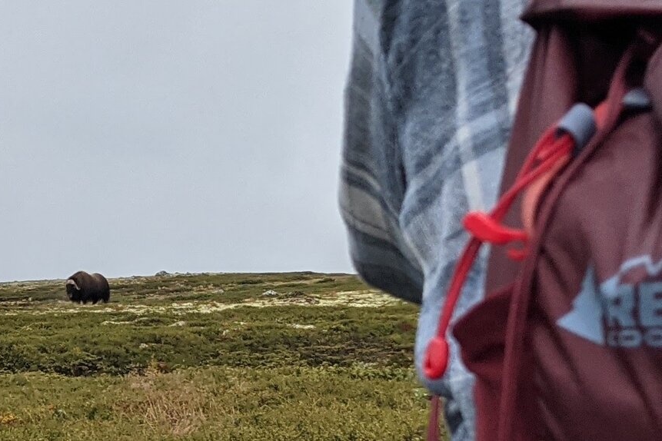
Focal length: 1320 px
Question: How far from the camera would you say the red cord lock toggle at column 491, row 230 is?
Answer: 59.7 centimeters

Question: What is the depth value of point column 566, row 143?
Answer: 60.0 centimeters

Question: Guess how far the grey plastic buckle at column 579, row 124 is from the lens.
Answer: 60.2 centimeters

